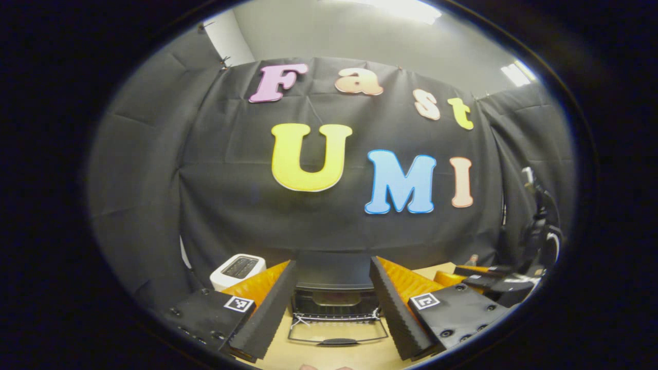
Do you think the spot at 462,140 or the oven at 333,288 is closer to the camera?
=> the oven at 333,288
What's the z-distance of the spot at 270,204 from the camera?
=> 65.6 centimetres
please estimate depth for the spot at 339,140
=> 67.9 centimetres
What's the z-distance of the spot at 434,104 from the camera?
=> 70.7 centimetres
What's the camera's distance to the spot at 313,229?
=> 66.9 centimetres
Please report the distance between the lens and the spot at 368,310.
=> 37.6 centimetres
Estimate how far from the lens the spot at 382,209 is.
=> 68.7 centimetres
